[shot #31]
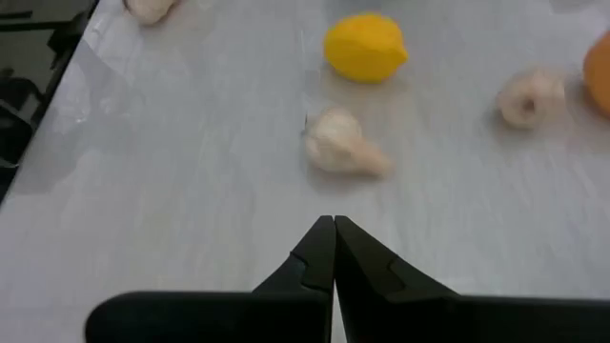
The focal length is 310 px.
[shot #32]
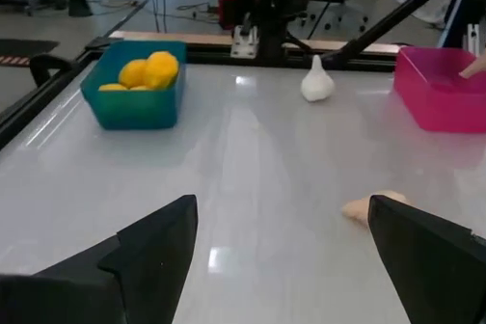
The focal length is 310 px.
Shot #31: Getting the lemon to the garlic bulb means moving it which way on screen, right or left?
right

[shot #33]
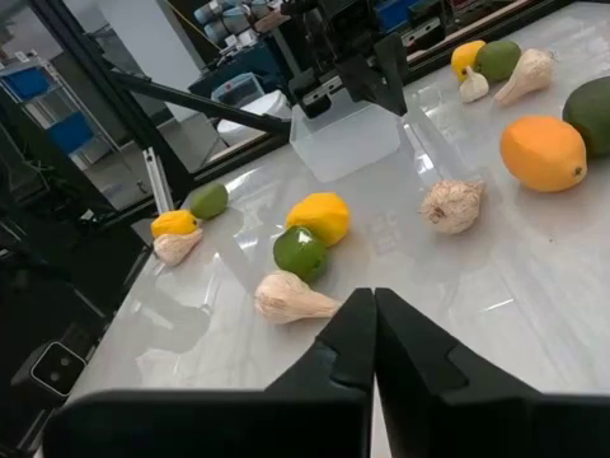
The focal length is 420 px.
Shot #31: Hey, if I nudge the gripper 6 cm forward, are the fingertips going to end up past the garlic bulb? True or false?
false

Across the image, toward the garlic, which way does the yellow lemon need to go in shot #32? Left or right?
right

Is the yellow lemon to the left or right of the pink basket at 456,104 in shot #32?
left

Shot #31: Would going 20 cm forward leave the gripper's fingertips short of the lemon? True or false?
false

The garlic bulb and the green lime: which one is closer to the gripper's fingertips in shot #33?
green lime

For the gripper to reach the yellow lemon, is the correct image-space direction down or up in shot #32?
up

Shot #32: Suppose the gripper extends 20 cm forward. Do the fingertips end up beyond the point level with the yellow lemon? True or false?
false

